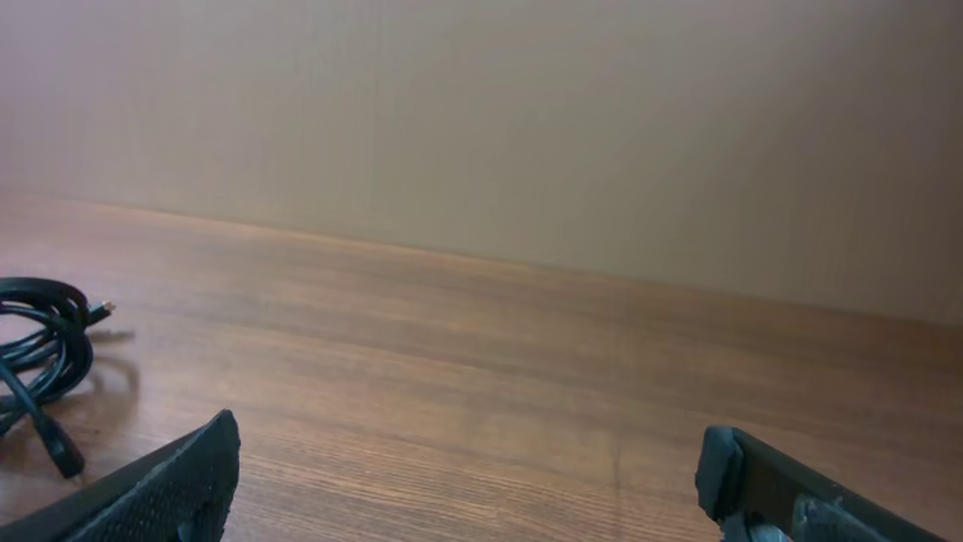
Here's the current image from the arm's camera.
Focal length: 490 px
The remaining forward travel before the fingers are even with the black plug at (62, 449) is 14.0 centimeters.
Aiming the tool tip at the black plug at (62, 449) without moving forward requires 24.4 centimeters left and 14.2 centimeters down.
